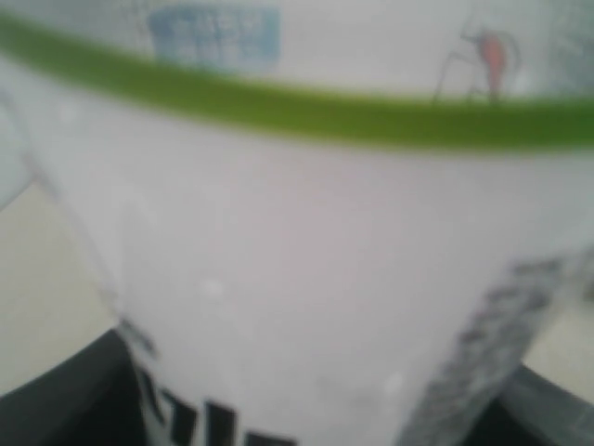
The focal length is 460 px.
What is the true 3D distance from point (65, 224) to point (50, 355)?
A) 9.2 cm
B) 15.0 cm
C) 5.6 cm
Answer: A)
What is the true 3D distance from point (14, 330) to point (37, 323) (cm)?
Answer: 1.2 cm.
What is the true 3D distance from point (15, 269) to point (23, 252)?
A) 1.3 cm
B) 5.5 cm
C) 2.7 cm
D) 11.2 cm
Answer: A)
From the camera's viewpoint, is point (65, 224) closer in than point (50, 355)?
A) No
B) Yes
Answer: A)
